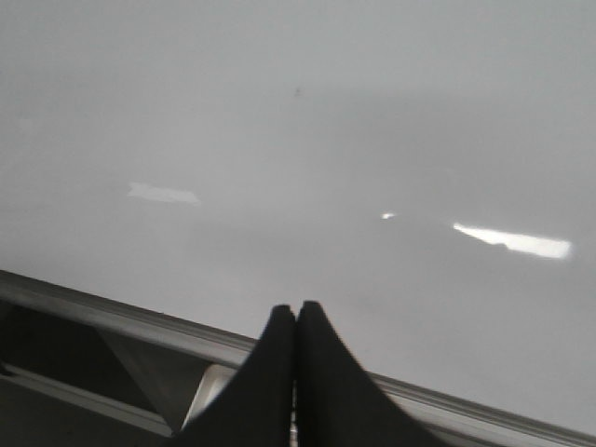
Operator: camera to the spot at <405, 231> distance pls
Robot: 24.4 centimeters
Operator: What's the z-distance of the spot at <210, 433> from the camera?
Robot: 6.3 centimeters
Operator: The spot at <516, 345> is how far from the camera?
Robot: 23.1 centimeters
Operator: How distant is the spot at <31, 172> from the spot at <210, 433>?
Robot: 30.6 centimeters
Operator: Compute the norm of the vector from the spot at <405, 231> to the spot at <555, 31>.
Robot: 12.0 centimeters
